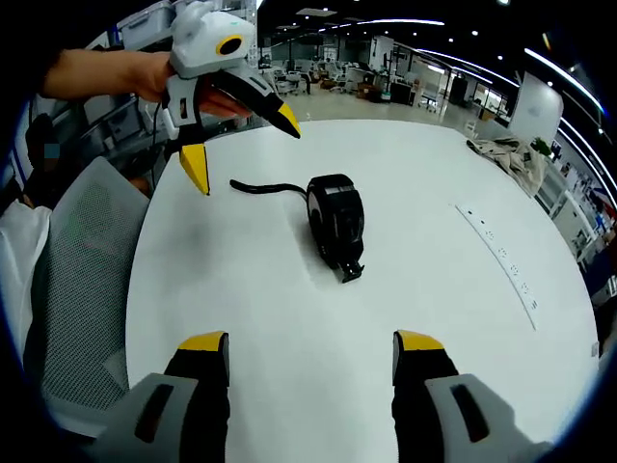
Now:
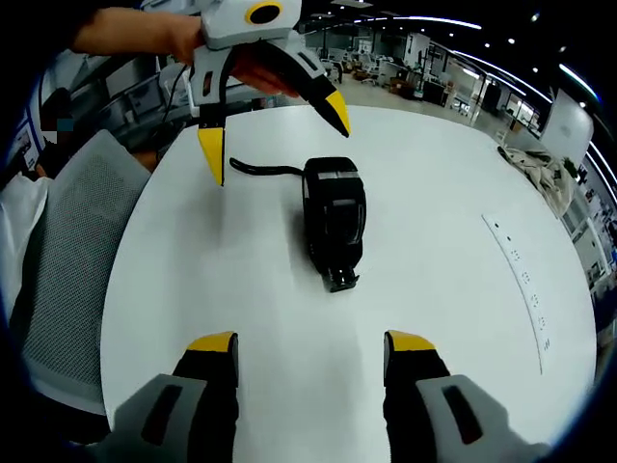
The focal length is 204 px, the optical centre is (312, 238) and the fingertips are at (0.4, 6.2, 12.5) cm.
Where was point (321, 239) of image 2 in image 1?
[332, 241]
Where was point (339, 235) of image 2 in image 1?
[346, 236]
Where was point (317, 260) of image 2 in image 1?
[328, 259]
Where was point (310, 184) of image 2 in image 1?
[319, 198]
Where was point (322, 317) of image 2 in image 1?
[337, 307]
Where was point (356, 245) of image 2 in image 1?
[358, 242]
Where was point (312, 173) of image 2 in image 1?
[320, 189]
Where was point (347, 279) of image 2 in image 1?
[354, 270]
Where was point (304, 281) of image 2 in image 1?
[319, 277]
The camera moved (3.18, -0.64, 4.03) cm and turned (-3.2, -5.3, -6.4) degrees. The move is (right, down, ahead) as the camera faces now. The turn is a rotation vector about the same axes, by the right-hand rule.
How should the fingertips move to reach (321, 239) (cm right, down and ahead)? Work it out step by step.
In image 1: (332, 241)
Lens distortion: small
Without the rotation = (332, 241) rotated by (3.2, 5.3, 6.4) degrees = (351, 233)
Parallax in x = 351 - 321 = 30 px
Pixels from centre = 351 - 312 = 39 px
Depth = (focal length * move right - pixels from centre * move ahead) / parallax = (204 * 3.18 - 39 * 4.03) / 30 = (648.72 - 157.17) / 30 = 491.55 / 30 = 16.4 cm
Right of the camera = (x - centre x) * depth / focal length = (321 - 312) * 16.4 / 204 = 0.7 cm
Down from the camera = (y - centre y) * depth / focal length = (239 - 238) * 16.4 / 204 = 0.1 cm
Offset = (right, down, depth) - fingertips = (0.7, 0.1, 16.4) - (0.4, 6.2, 12.5) = (0.3, -6.1, 3.9) cm
If I closed now, would that point be between the fingertips? no
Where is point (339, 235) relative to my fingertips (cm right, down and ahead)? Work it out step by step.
In image 1: (346, 236)
Lens distortion: small
Without the rotation = (346, 236) rotated by (3.2, 5.3, 6.4) degrees = (366, 229)
Parallax in x = 366 - 339 = 27 px
Pixels from centre = 366 - 312 = 54 px
Depth = (focal length * move right - pixels from centre * move ahead) / parallax = (204 * 3.18 - 54 * 4.03) / 27 = (648.72 - 217.62) / 27 = 431.1 / 27 = 16.0 cm
Right of the camera = (x - centre x) * depth / focal length = (339 - 312) * 16.0 / 204 = 2.1 cm
Down from the camera = (y - centre y) * depth / focal length = (235 - 238) * 16.0 / 204 = -0.2 cm
Offset = (right, down, depth) - fingertips = (2.1, -0.2, 16.0) - (0.4, 6.2, 12.5) = (1.7, -6.4, 3.5) cm
If I closed now, would that point be between the fingertips? no
